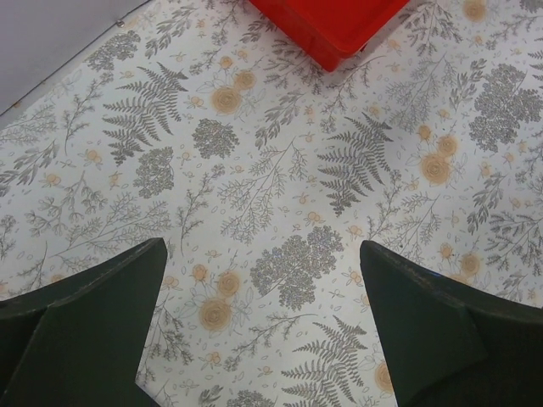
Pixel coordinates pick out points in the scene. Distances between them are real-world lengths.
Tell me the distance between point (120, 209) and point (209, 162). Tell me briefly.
Looks like 13.1 cm.
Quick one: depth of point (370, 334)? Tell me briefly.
It's roughly 42.9 cm from the lens.
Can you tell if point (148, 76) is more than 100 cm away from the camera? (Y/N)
N
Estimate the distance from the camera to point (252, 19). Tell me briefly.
Point (252, 19) sits about 49.0 cm away.
